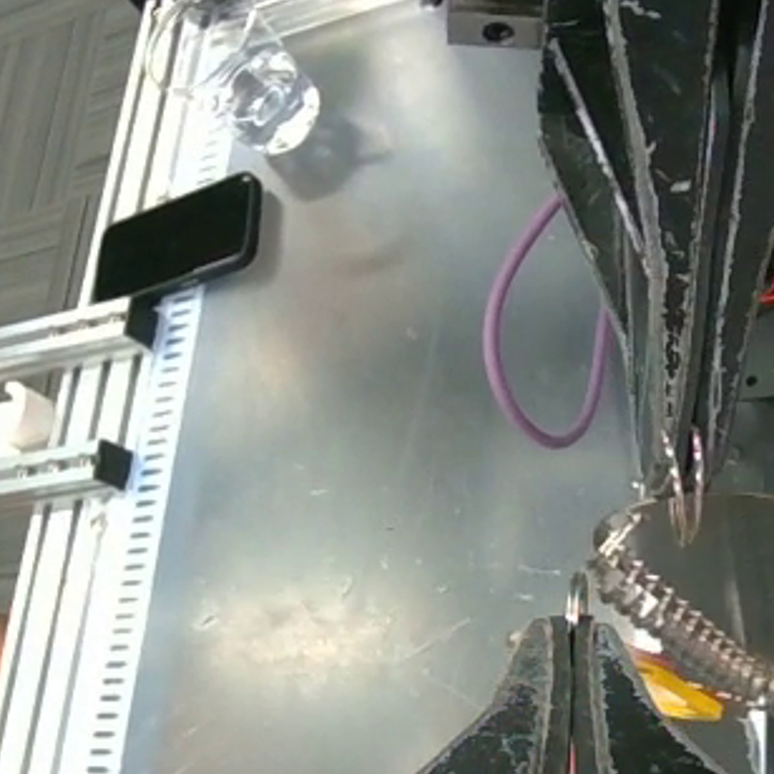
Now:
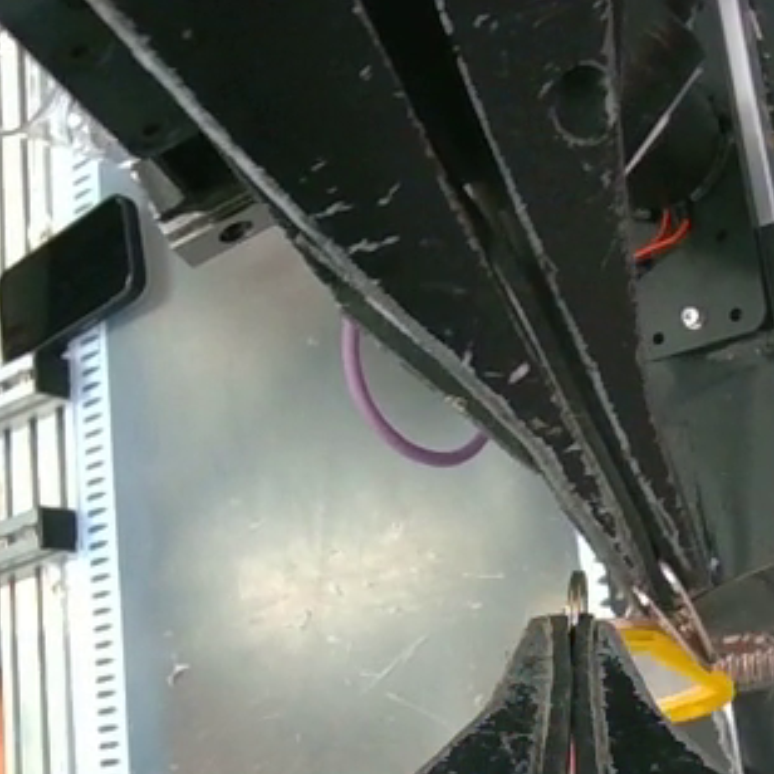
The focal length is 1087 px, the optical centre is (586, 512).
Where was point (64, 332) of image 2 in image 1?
[160, 286]
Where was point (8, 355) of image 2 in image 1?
[99, 297]
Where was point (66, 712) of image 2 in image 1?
[75, 643]
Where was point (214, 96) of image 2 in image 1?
moved
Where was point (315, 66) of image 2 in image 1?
moved
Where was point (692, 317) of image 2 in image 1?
out of view
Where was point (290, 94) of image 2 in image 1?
moved
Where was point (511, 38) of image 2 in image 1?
moved
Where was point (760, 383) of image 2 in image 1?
out of view
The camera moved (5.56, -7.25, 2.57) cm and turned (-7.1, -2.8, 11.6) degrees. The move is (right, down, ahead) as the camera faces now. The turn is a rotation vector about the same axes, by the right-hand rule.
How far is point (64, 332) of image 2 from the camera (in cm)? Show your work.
In image 1: (160, 286)
Lens distortion: small
With the camera's turn undone = (160, 286) rotated by (7.1, 2.8, -11.6) degrees = (158, 235)
Disparity in y = 235 - 332 = -97 px
Pixels from centre = 235 - 512 = -277 px
Depth = (focal length * move down - pixels from centre * move ahead) / disparity = (1087 * (-7.25) - (-277) * 2.57) / (-97) = (-7880.75 - (-711.89)) / (-97) = -7168.86 / (-97) = 73.9 cm
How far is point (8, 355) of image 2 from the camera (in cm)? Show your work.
In image 1: (99, 297)
Lens distortion: small
With the camera's turn undone = (99, 297) rotated by (7.1, 2.8, -11.6) degrees = (102, 259)
Disparity in y = 259 - 355 = -96 px
Pixels from centre = 259 - 512 = -253 px
Depth = (focal length * move down - pixels from centre * move ahead) / disparity = (1087 * (-7.25) - (-253) * 2.57) / (-96) = (-7880.75 - (-650.21)) / (-96) = -7230.54 / (-96) = 75.3 cm
